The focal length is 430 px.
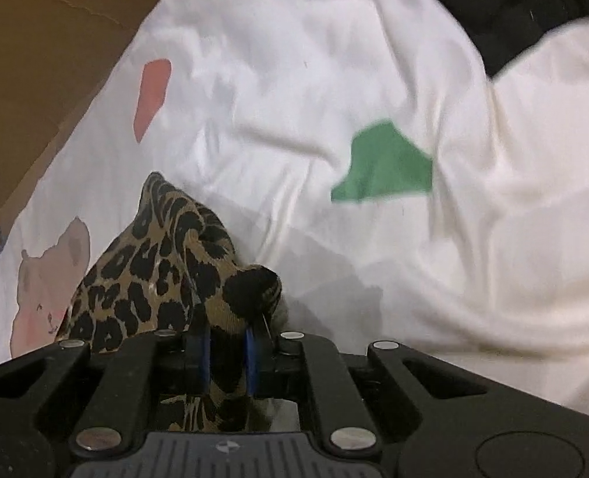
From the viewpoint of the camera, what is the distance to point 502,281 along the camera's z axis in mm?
143

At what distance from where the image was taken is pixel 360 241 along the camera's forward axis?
18.2 centimetres

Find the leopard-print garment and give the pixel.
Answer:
(152,287)

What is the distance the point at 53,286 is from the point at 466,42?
1.321 feet

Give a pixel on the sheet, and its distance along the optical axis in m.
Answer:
(351,49), 0.213 m

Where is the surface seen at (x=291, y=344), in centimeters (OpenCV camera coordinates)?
(0.0, 2.6, 10.4)

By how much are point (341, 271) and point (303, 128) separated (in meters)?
0.079

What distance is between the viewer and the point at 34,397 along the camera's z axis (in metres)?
0.061

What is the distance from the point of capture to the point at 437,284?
0.155 m

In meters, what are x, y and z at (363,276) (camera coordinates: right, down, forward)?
(0.028, 0.015, 0.175)

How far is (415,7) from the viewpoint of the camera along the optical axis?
0.181 m

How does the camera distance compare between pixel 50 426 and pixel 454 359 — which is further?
pixel 454 359

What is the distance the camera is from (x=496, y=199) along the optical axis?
0.501 ft

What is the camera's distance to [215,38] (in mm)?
294

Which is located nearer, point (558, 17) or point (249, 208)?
point (558, 17)

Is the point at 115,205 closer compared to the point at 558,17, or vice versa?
the point at 558,17

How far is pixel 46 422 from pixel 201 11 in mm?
324

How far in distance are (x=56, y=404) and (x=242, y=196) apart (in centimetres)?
17.8

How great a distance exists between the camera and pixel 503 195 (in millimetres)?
152
